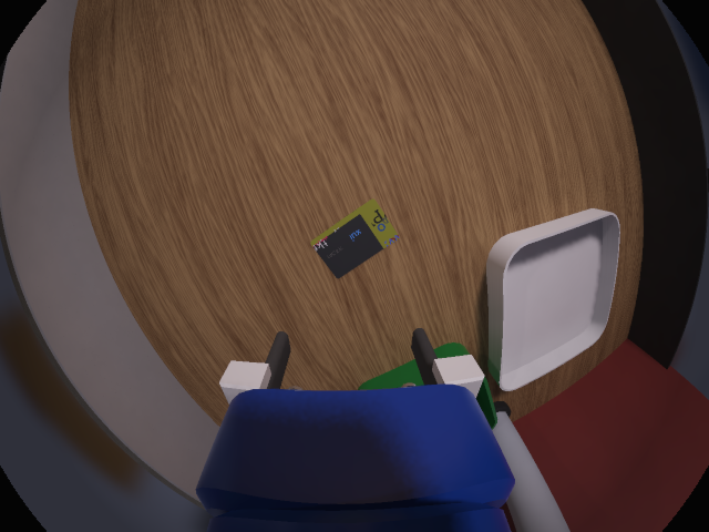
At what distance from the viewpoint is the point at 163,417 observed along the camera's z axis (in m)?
0.359

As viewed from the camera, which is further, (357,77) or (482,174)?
(482,174)

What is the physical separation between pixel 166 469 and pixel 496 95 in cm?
83.2

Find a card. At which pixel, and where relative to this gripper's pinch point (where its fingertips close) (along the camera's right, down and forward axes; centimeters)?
(355, 238), offset (0.2, -6.8, 15.7)

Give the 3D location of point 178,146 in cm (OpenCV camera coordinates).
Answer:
(-21.5, -14.6, 23.3)

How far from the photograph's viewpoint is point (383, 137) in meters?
0.245

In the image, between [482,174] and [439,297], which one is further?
[439,297]

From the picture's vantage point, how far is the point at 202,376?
0.339 metres

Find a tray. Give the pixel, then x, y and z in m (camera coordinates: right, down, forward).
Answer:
(550, 294), at (0.305, 0.044, 0.311)

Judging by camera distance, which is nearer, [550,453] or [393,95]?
[393,95]

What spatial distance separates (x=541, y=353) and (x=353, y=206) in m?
0.409

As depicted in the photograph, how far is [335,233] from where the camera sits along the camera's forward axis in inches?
10.84

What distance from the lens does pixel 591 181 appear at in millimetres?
259

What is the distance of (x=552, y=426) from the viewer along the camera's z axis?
350mm

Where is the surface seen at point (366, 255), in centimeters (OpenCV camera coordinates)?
(1.3, -1.2, 28.4)

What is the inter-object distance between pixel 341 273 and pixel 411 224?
0.317 ft

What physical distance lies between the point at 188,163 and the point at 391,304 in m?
0.305

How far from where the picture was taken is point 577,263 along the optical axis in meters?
0.298

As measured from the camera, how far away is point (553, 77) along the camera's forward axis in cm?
21.0
